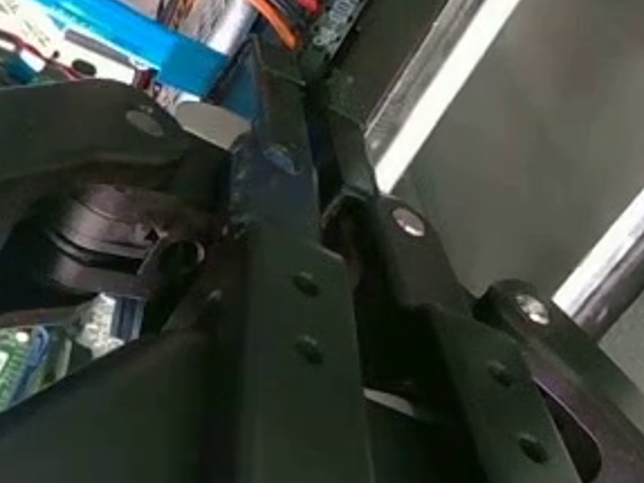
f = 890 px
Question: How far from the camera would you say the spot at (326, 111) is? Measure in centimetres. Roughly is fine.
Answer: 15 cm

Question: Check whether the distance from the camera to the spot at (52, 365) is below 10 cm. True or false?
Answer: False

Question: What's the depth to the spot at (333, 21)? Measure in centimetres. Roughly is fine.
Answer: 15 cm

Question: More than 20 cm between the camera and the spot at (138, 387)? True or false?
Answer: False

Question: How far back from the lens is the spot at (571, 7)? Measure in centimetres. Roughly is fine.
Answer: 25 cm

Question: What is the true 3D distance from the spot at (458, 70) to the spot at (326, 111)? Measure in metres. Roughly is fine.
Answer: 0.03 m

